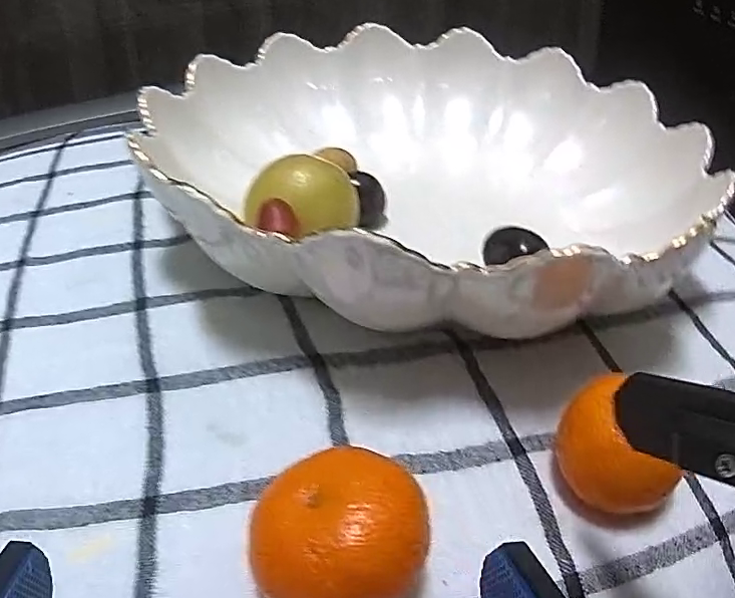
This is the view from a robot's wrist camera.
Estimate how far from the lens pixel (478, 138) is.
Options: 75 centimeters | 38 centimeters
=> 38 centimeters
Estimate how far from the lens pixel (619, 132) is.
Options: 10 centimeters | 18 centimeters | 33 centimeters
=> 33 centimeters
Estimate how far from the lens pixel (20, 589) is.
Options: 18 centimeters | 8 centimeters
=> 8 centimeters
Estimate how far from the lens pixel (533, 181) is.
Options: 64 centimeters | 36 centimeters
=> 36 centimeters
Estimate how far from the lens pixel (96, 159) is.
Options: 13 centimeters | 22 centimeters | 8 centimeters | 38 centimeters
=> 38 centimeters
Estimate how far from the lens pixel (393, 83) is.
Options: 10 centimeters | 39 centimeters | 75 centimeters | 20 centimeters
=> 39 centimeters
